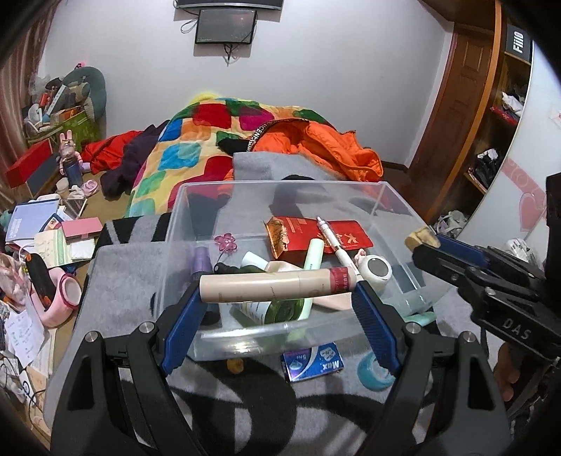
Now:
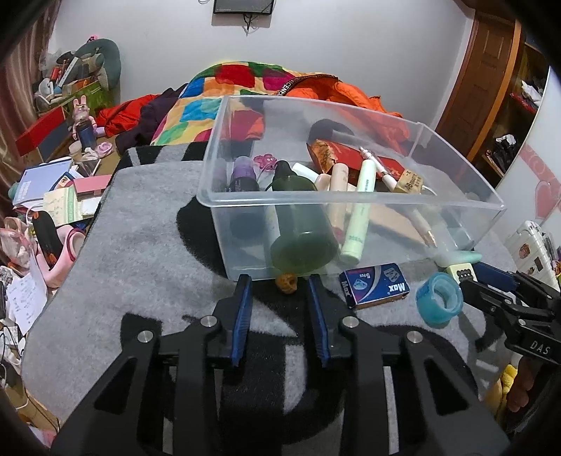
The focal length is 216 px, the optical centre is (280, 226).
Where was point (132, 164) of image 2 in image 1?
[110, 240]
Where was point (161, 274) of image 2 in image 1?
hidden
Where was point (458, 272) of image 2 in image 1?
hidden
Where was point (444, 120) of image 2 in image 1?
[426, 139]
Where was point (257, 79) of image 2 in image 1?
[233, 118]
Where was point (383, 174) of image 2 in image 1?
[336, 249]
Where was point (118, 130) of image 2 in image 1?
[103, 167]
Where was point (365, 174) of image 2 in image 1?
[311, 258]
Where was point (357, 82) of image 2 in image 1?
[338, 109]
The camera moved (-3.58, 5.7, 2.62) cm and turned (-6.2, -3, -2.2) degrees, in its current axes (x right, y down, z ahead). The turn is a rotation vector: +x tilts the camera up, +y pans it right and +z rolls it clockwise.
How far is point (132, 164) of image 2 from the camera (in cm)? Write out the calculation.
Same point in image 1: (110, 240)
Lens distortion: too large to triangulate
Depth ~ 20.2 cm
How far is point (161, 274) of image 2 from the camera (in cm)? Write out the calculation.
Same point in image 1: hidden, so can't triangulate
Depth ~ 12.5 cm
